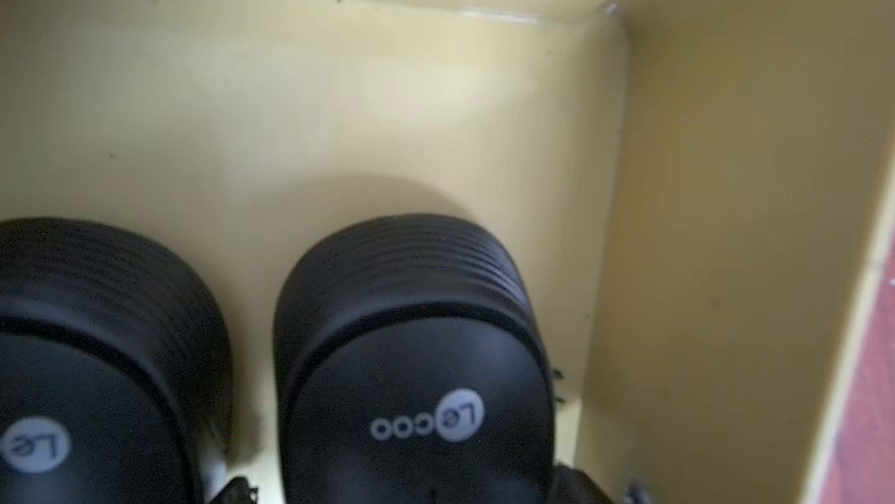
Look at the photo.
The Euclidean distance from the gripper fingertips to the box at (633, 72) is 0.10 metres.
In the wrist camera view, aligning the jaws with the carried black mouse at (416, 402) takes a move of 0.00 metres right and 0.03 metres up.
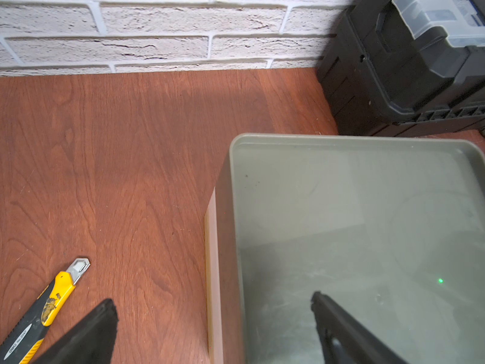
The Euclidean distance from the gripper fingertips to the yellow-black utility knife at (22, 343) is 0.31 metres.
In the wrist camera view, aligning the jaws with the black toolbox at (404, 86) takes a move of 0.27 metres right and 0.08 metres up.
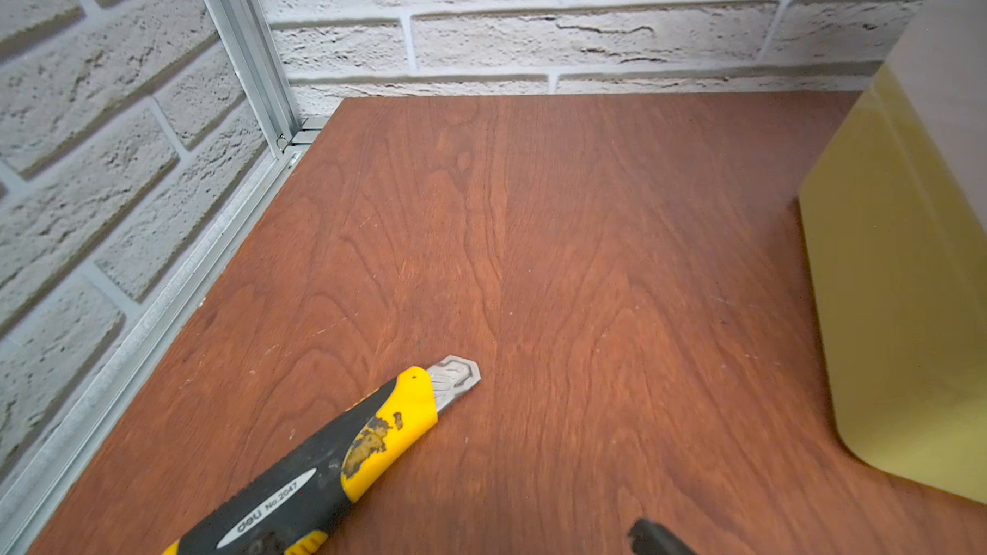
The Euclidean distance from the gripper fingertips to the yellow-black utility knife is 0.08 metres.
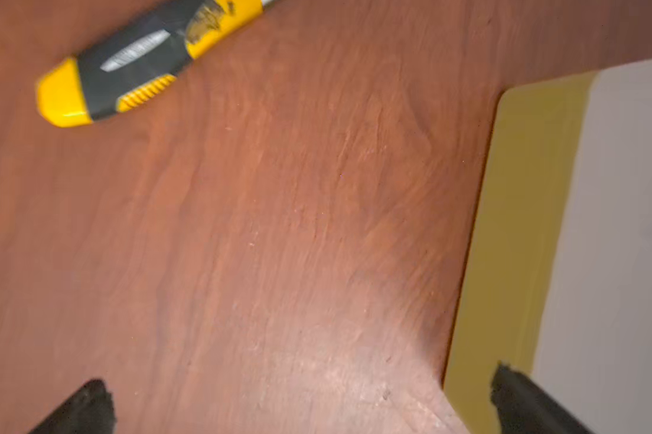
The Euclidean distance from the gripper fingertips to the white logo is 0.19 metres.
